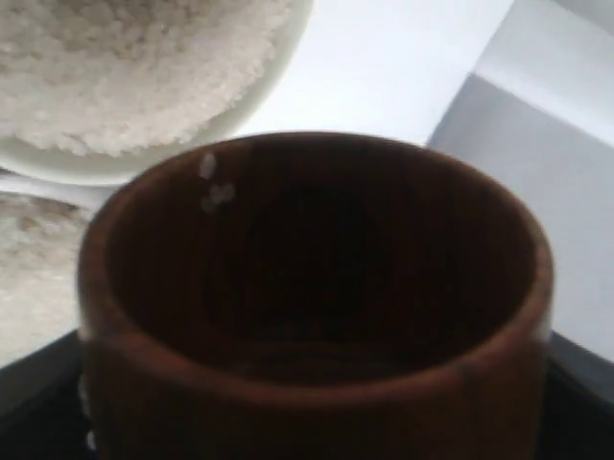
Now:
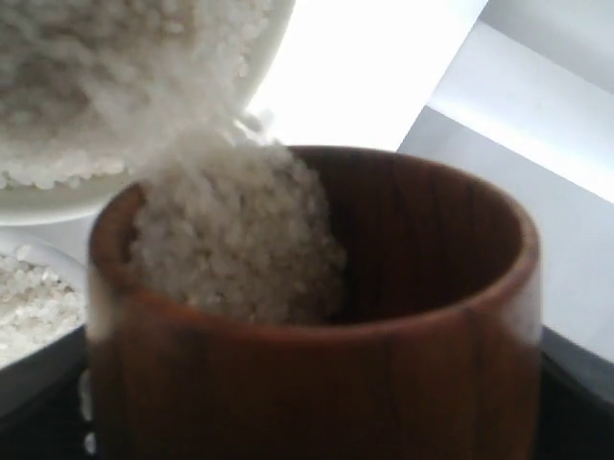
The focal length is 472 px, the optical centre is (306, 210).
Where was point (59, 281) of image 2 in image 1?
hidden
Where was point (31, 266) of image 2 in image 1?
hidden
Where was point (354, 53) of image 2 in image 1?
[393, 26]
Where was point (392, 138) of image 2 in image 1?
[436, 107]
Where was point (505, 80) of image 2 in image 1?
[555, 48]
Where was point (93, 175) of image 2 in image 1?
[150, 145]
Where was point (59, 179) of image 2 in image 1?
[124, 149]
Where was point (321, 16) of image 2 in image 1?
out of view
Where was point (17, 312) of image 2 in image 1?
hidden
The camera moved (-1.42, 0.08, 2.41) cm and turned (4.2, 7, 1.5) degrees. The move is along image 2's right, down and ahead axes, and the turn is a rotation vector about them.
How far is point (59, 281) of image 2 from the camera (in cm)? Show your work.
Same point in image 1: hidden, so can't triangulate
Depth ≈ 15.6 cm
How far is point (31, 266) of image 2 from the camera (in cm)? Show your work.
Same point in image 1: hidden, so can't triangulate
Depth ≈ 14.6 cm
